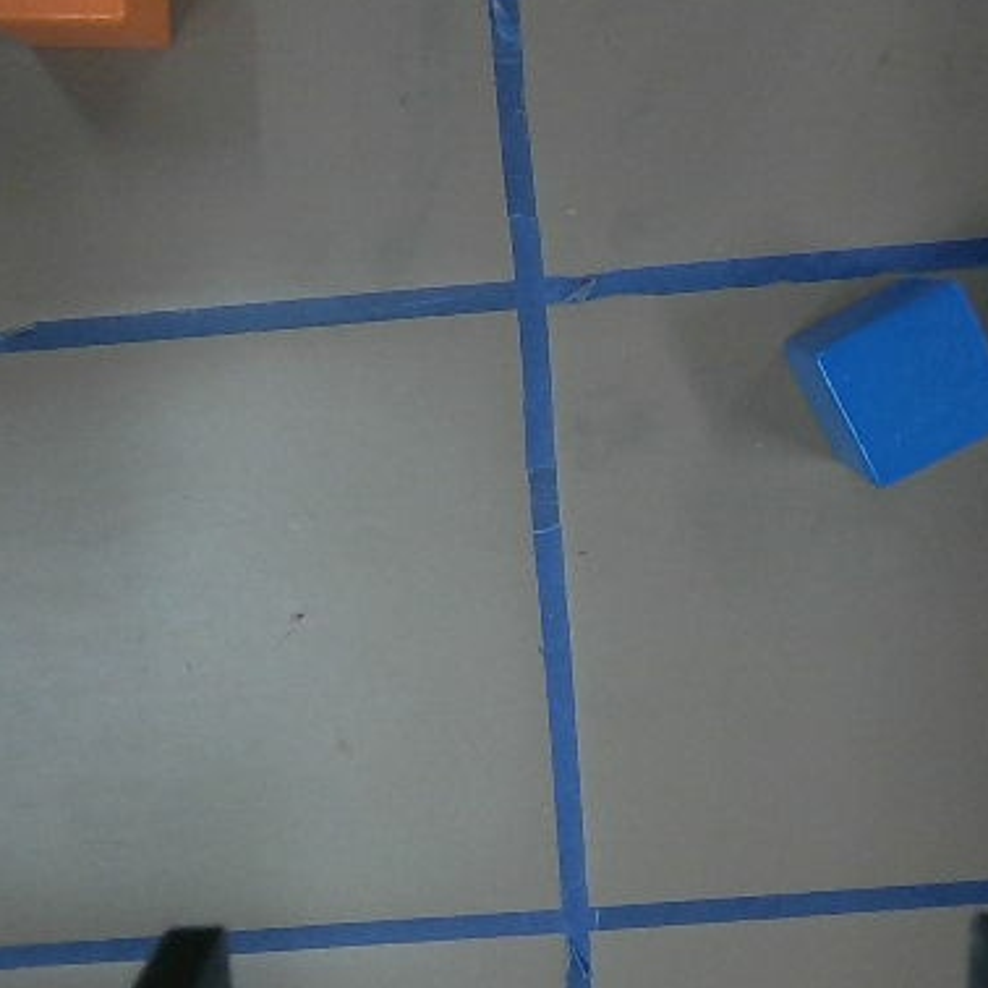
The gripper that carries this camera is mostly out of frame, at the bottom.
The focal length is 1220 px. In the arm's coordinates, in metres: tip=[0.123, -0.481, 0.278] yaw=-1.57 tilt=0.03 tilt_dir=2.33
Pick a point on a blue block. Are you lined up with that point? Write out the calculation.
Blue block: at (900, 377)
Going straight down, the gripper lands at: (555, 566)
Error right in the picture: about 0.106 m
Error up in the picture: about 0.066 m
Picture right, in the arm's axes = (cos(yaw), sin(yaw)) = (cos(-1.57), sin(-1.57)) = (0.001, -1.000)
Picture up, in the arm's axes = (-sin(yaw), cos(yaw)) = (1.000, 0.001)
Move = error right * picture right + error up * picture up = 0.106 * (0.001, -1.000) + 0.066 * (1.000, 0.001) = (0.066, -0.106) m
Goal = tip + move = (0.123, -0.481) + (0.066, -0.106) = (0.189, -0.587) m
Distance to move = sqrt(0.066^2 + (-0.106)^2) = 0.125 m
Lined up (within 0.02 m)? 0.125 >= 0.02, so no
